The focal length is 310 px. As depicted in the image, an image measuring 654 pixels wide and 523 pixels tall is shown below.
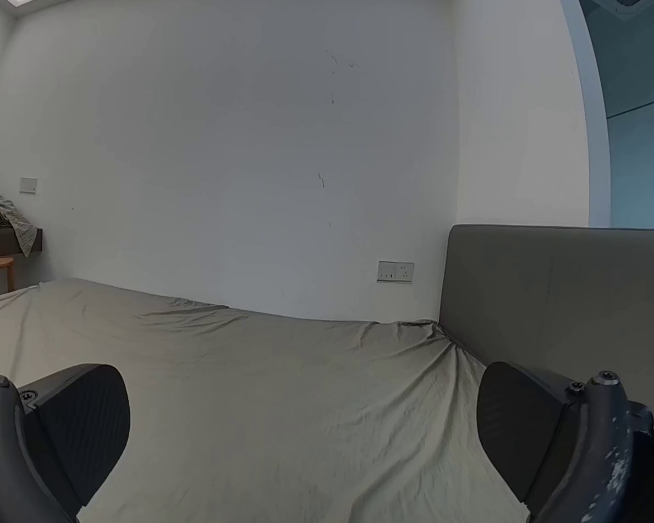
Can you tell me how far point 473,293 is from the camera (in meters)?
1.17

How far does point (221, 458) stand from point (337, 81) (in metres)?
1.56

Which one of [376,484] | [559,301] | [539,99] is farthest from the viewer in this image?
[539,99]

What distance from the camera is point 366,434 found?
2.163 feet

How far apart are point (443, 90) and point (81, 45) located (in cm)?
222.9

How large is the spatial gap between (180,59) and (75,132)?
0.76 meters

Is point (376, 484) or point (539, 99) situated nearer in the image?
point (376, 484)

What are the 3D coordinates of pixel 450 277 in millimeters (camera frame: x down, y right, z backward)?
(86, 578, -1398)

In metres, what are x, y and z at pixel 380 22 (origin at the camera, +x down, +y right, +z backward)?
(-1.272, 0.315, -1.335)

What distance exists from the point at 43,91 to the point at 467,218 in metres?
2.63

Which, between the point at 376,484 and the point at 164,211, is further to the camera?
the point at 164,211

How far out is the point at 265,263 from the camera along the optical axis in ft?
4.79

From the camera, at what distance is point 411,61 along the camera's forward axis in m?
1.38

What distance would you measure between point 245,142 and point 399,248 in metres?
0.91

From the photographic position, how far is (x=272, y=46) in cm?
131.8

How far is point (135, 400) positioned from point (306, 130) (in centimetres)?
129.0

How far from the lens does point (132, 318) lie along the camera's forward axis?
3.607 ft

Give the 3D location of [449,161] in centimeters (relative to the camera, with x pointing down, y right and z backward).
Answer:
(-48.7, 62.8, -145.5)

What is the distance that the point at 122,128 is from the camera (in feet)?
4.32

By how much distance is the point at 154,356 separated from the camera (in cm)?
86.1

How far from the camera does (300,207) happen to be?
1436 millimetres

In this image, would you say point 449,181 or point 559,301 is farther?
point 449,181

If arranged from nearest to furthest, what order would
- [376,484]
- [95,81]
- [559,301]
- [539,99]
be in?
1. [376,484]
2. [559,301]
3. [539,99]
4. [95,81]
